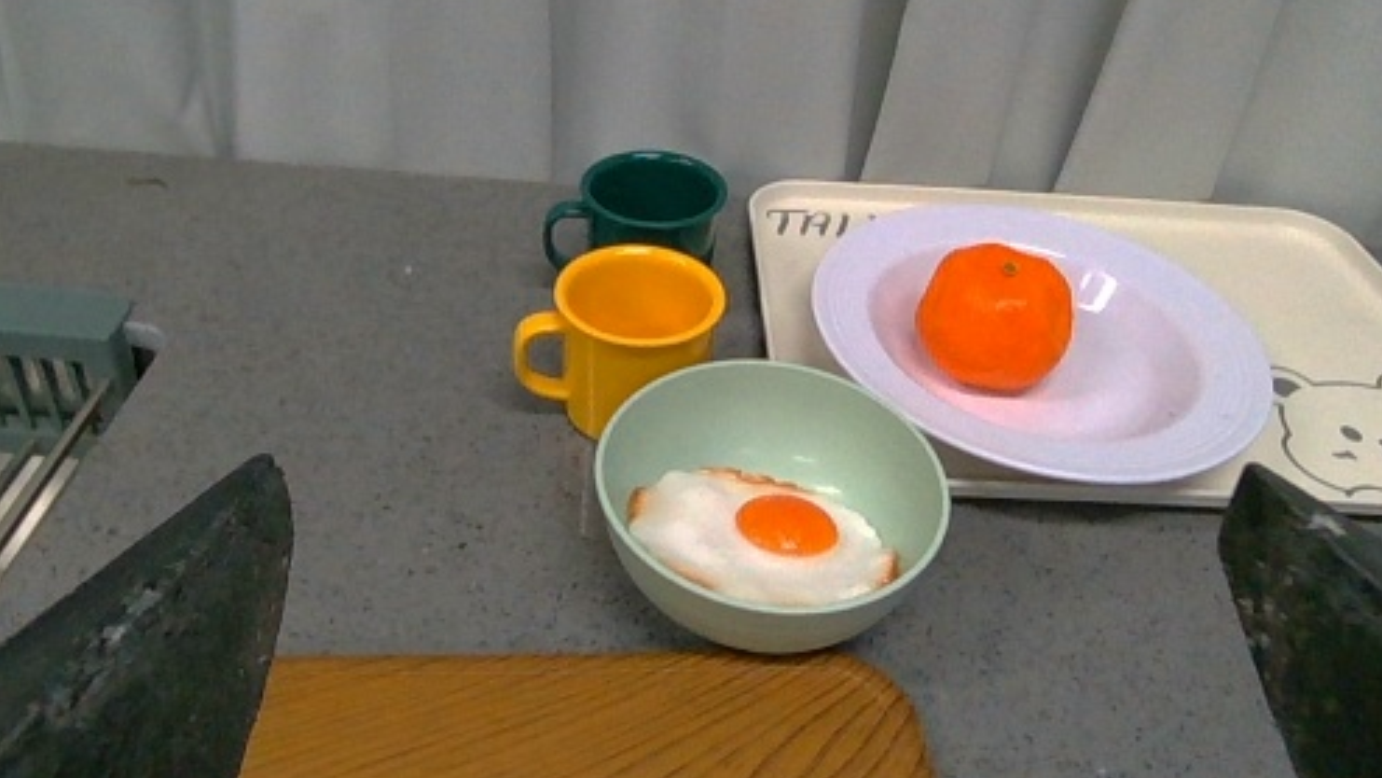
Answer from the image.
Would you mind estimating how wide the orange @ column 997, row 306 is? 7.1 centimeters
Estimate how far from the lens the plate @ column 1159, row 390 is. 56.0 centimeters
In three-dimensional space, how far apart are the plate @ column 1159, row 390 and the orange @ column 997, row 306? 10.7 centimeters
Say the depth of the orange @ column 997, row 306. 52.8 centimeters
